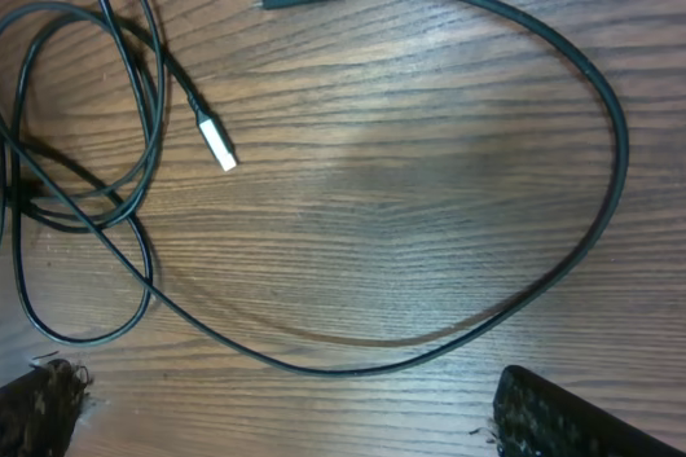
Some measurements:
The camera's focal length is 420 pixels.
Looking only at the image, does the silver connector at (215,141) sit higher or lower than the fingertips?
The silver connector at (215,141) is higher in the image.

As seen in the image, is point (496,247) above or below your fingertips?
In the image, point (496,247) is above the fingertips.

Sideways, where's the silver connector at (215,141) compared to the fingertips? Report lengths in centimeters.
The left-right offset of the silver connector at (215,141) with respect to the end effector is 4.3 cm left.

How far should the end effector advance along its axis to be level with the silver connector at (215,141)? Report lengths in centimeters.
The gripper's remaining advance to be level with the silver connector at (215,141) is 15.2 cm.

